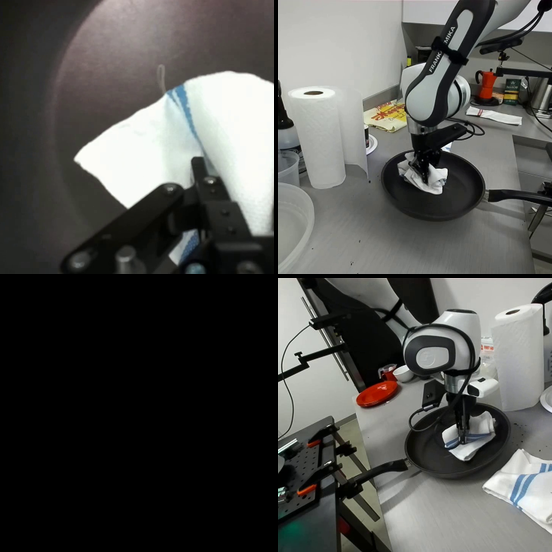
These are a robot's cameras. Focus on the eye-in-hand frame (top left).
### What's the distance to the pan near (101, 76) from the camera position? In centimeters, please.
19.1

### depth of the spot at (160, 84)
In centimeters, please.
18.4

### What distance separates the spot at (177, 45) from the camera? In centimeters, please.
17.8

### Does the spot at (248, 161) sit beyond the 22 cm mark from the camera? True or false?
False

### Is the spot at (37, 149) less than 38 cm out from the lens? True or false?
True

